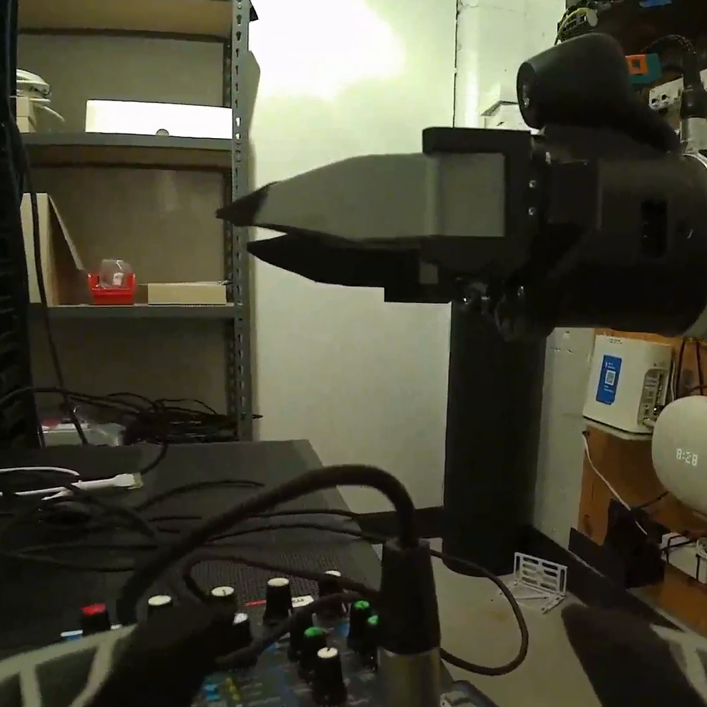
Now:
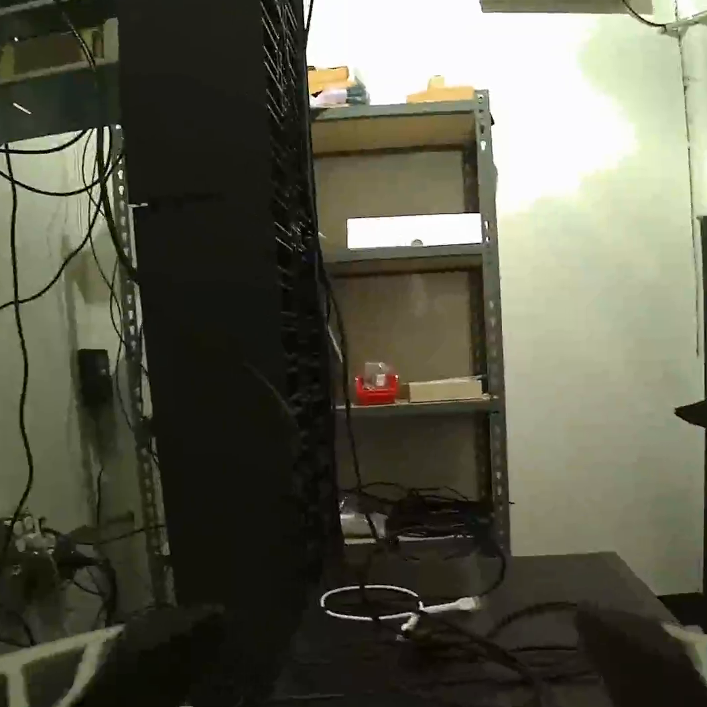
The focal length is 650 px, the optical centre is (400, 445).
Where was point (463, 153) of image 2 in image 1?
[223, 45]
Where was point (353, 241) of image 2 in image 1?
[93, 124]
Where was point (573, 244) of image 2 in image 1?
[333, 156]
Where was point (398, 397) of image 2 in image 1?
[135, 298]
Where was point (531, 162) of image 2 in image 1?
[294, 65]
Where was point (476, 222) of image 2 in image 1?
[227, 118]
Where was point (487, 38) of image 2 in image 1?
out of view
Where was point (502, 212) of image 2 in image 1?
[260, 113]
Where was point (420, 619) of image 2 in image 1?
[67, 493]
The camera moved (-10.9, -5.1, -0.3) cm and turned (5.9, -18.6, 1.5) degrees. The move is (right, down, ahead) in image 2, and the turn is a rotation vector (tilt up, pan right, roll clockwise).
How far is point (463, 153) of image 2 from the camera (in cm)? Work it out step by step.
Match in image 1: (223, 45)
Lens distortion: too large to triangulate
Depth by eye: about 177.6 cm
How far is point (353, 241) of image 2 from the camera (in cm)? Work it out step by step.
Match in image 1: (93, 124)
Lens distortion: too large to triangulate
Depth by eye: about 159.6 cm
